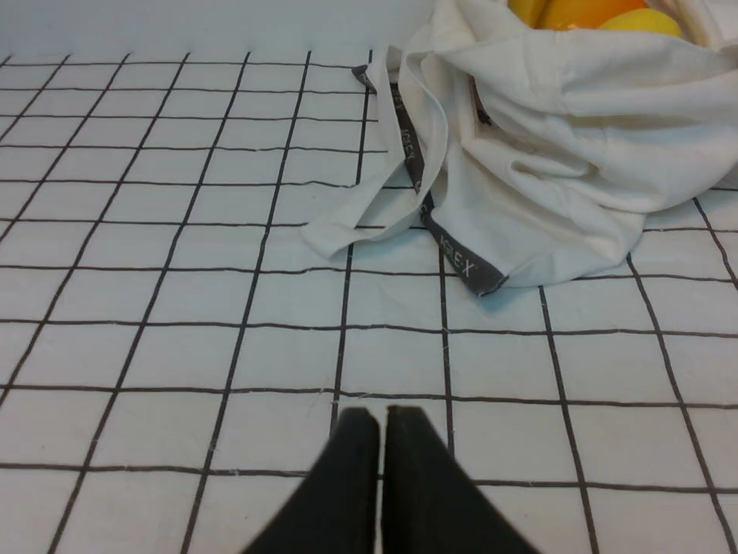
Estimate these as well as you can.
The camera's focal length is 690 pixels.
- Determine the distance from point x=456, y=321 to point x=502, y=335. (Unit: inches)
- About 0.9 in apart.
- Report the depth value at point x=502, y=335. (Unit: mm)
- That's 321 mm.
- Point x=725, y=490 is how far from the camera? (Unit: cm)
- Depth: 26.1 cm.
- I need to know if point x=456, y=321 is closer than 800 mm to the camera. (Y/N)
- Y
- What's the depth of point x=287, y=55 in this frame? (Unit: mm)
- About 550 mm.
